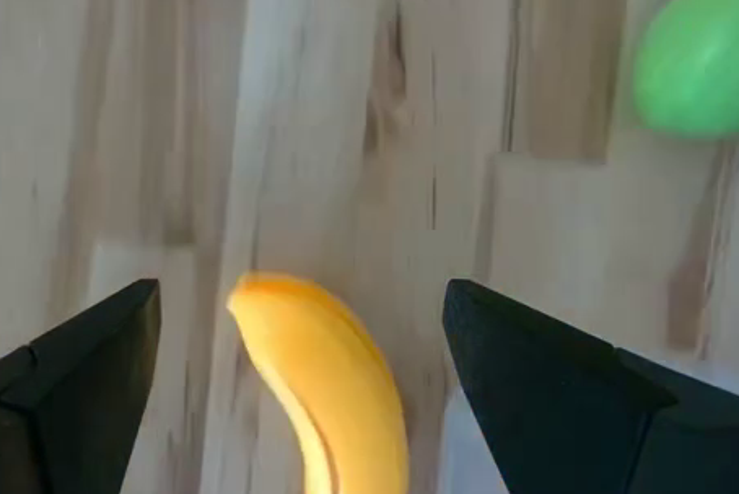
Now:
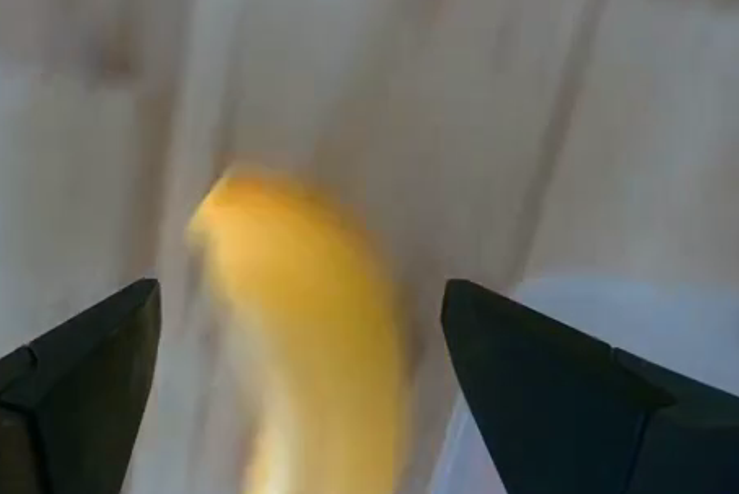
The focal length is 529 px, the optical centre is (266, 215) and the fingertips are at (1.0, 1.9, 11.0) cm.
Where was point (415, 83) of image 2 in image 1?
[377, 229]
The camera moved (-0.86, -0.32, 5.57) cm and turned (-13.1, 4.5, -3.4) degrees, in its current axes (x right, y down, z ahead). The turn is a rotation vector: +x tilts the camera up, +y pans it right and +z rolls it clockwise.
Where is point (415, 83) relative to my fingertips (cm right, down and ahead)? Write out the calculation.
In image 1: (377, 229)
Lens distortion: small
With the camera's turn undone = (377, 229) rotated by (13.1, -4.5, 3.4) degrees = (338, 113)
Disparity in x = 338 - 415 = -77 px
Pixels from centre = 338 - 266 = 72 px
Depth = (focal length * move right - pixels from centre * move ahead) / disparity = (529 * (-0.86) - 72 * 5.57) / (-77) = (-454.94 - 401.04) / (-77) = -855.98 / (-77) = 11.1 cm
Right of the camera = (x - centre x) * depth / focal length = (415 - 266) * 11.1 / 529 = 3.1 cm
Down from the camera = (y - centre y) * depth / focal length = (83 - 215) * 11.1 / 529 = -2.8 cm
Offset = (right, down, depth) - fingertips = (3.1, -2.8, 11.1) - (1.0, 1.9, 11.0) = (2.1, -4.7, 0.1) cm
Between the fingers? no
